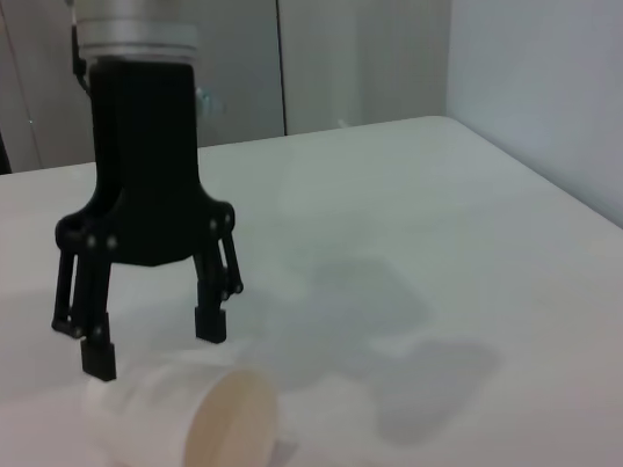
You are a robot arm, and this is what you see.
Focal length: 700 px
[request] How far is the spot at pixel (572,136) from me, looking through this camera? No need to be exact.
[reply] Seen from the camera, the spot at pixel (572,136) lies at a depth of 665 millimeters.
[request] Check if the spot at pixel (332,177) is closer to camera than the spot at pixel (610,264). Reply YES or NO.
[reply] NO
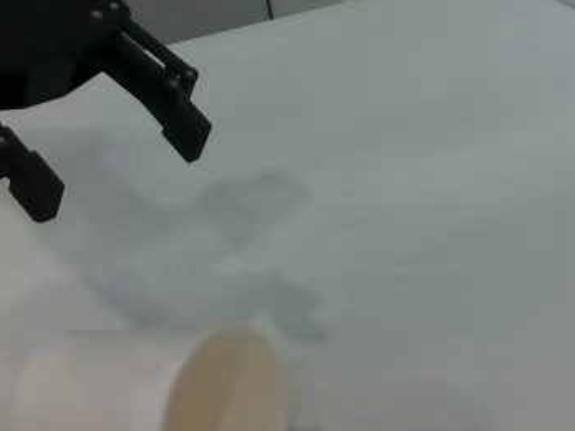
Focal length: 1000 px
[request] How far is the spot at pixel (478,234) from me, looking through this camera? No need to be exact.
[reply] Seen from the camera, the spot at pixel (478,234) lies at a depth of 522 millimeters.
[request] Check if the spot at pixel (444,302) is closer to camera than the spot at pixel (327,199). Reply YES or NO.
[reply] YES
